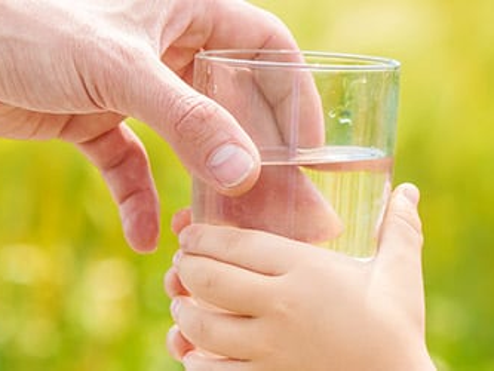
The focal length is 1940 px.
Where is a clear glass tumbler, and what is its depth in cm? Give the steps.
Pixel: (307, 143)
Opposite edges: (267, 51), (356, 257)
Size in pixels = √((356 - 267)² + (257 - 51)²) = 224 px
Real size ≈ 8.0 cm
Depth = focal length × real size / size in pixels = 1940 × 8.0 / 224 = 69.3 cm
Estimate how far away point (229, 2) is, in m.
0.807
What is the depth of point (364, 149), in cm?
69.1
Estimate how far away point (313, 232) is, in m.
0.701
